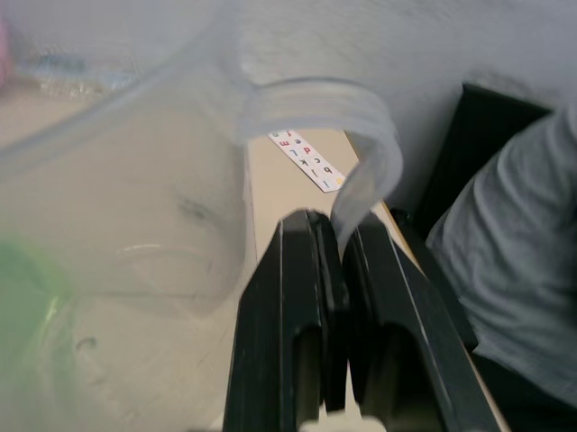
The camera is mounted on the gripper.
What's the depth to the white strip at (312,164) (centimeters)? about 46.6cm
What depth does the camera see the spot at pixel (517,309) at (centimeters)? about 55.6cm
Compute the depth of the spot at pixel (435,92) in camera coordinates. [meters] about 0.778m
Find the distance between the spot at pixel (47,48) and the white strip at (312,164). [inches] about 15.7in
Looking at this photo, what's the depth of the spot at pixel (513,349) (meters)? about 0.558m
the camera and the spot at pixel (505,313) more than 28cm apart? yes
